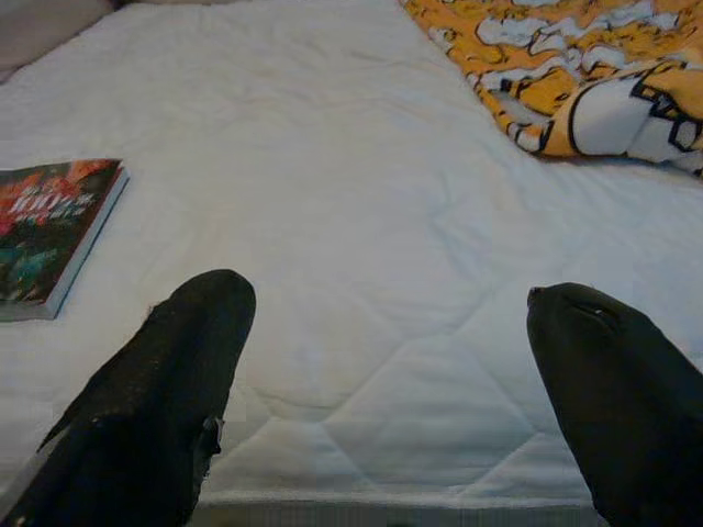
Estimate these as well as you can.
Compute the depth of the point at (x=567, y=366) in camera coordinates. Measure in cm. 8.2 centimetres
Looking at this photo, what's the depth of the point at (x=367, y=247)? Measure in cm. 38.8 centimetres
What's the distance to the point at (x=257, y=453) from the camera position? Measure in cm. 30.5 centimetres
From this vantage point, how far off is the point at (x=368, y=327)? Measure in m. 0.331 metres
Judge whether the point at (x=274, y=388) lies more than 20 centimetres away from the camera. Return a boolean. True
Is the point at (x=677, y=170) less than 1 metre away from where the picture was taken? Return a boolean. True
